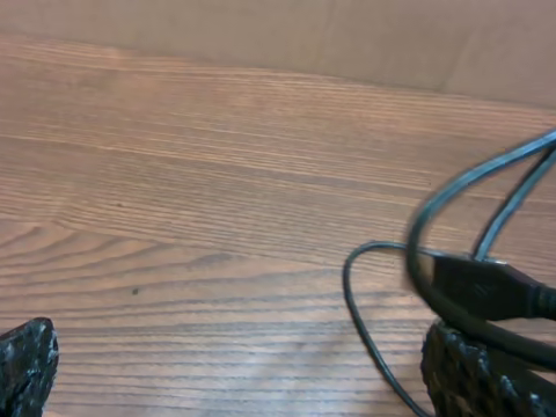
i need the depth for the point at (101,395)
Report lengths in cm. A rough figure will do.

approx. 21 centimetres

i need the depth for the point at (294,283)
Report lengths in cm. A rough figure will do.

approx. 28 centimetres

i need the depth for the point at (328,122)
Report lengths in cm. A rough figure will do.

approx. 39 centimetres

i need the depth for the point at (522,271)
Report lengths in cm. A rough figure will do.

approx. 31 centimetres

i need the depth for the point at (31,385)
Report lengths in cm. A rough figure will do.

approx. 8 centimetres

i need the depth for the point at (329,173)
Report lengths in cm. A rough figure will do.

approx. 35 centimetres

